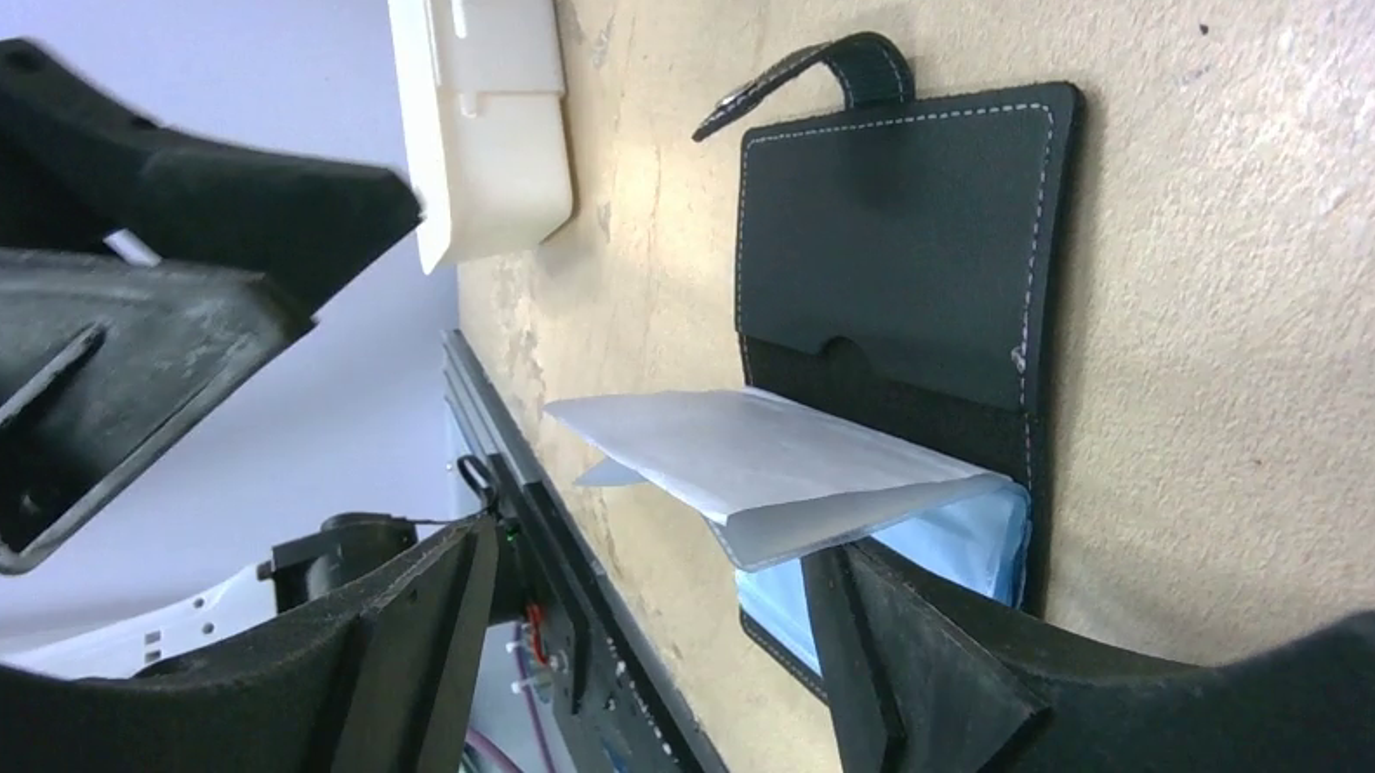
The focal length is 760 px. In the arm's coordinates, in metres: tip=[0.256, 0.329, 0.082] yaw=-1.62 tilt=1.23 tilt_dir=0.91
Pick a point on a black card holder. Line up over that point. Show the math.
Black card holder: pixel (903, 195)
Going straight down, the gripper lands at: (853, 464)
Offset right in the picture: about -0.002 m
Offset up in the picture: about 0.058 m
Picture right, in the arm's axes = (cos(yaw), sin(yaw)) = (cos(-1.62), sin(-1.62)) = (-0.049, -0.999)
Picture up, in the arm's axes = (-sin(yaw), cos(yaw)) = (0.999, -0.049)
Move = offset right * picture right + offset up * picture up = -0.002 * (-0.049, -0.999) + 0.058 * (0.999, -0.049) = (0.058, -0.001) m
Goal = tip + move = (0.256, 0.329) + (0.058, -0.001) = (0.314, 0.328) m
Distance to move = sqrt(0.058^2 + (-0.001)^2) = 0.058 m
Lined up to begin with (within 0.02 m)? 0.058 >= 0.02, so no
